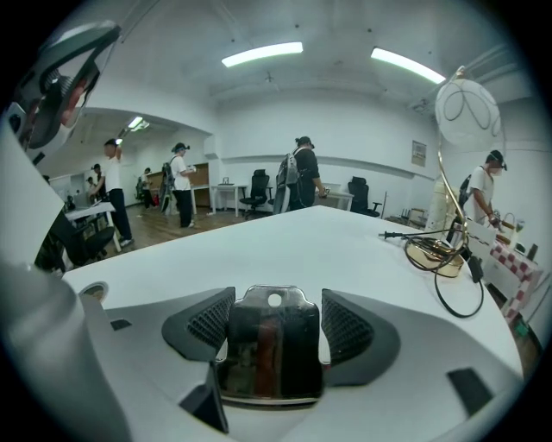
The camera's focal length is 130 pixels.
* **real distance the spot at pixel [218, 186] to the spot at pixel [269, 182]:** 3.9 ft
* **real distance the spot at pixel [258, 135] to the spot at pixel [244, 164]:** 2.5 ft
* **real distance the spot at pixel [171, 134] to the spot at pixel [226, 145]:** 7.8 ft
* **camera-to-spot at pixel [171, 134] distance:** 9.9 ft
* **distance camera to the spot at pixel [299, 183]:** 4.6 ft
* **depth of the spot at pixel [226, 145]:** 9.4 ft
